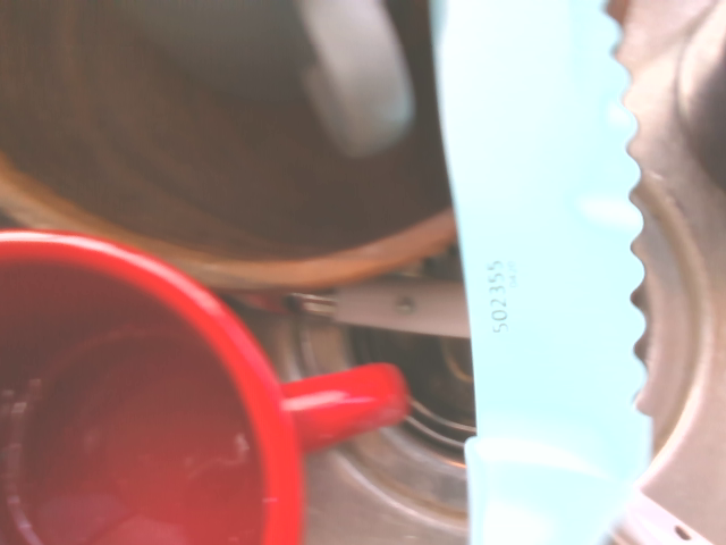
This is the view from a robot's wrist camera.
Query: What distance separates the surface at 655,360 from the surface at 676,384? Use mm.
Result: 10 mm
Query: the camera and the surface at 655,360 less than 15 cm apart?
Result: No.
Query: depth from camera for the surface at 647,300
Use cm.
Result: About 21.7 cm.
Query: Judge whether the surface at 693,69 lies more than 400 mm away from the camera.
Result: No.
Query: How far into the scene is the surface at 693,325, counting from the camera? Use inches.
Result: 8.6 in, roughly.
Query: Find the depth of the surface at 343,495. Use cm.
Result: It's roughly 21.5 cm from the lens.
